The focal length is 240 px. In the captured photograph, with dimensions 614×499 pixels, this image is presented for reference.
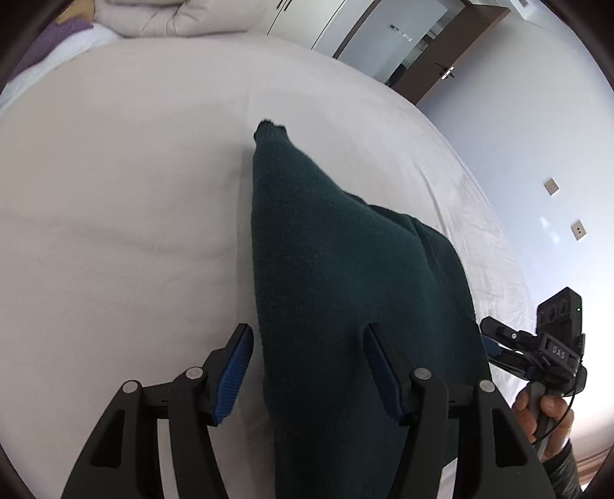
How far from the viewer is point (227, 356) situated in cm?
8.4

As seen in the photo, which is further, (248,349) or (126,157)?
(126,157)

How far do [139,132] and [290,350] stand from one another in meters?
0.235

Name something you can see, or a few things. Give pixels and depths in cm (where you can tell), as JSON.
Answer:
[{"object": "white bed", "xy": [114, 191], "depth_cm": 12.9}, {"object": "door", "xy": [433, 61]}, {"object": "dark green knit garment", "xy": [345, 268]}]

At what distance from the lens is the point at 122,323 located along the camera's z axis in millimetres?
104

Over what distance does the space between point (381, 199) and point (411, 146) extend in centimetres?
31.0

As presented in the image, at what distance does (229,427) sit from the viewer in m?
0.104

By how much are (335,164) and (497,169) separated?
5.112 feet

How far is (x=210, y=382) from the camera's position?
2.74 inches

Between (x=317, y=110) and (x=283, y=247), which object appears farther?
(x=317, y=110)

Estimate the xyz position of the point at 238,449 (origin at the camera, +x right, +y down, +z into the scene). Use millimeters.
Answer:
(-38, 103, 99)

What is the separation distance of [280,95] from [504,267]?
0.645 m

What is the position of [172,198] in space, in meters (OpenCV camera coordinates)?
(-0.101, -0.051, 0.154)

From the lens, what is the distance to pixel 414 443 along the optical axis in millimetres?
44

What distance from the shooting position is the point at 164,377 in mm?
104

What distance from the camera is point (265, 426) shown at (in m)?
0.113

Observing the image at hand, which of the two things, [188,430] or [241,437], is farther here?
[241,437]

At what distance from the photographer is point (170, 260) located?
0.448ft
